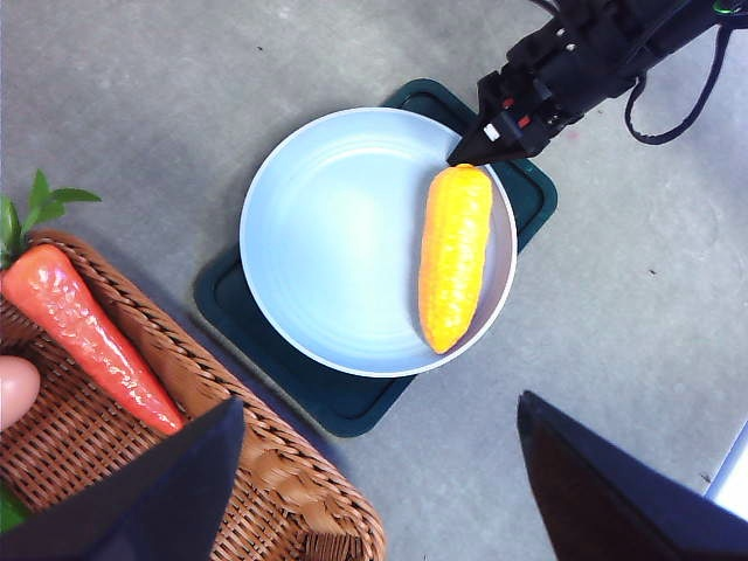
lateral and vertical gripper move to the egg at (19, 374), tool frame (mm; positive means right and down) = [-219, 93]
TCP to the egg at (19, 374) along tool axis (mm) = 174
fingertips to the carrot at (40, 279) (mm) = 260
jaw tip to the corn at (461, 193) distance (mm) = 286
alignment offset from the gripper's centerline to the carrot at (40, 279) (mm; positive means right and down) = [-191, 32]
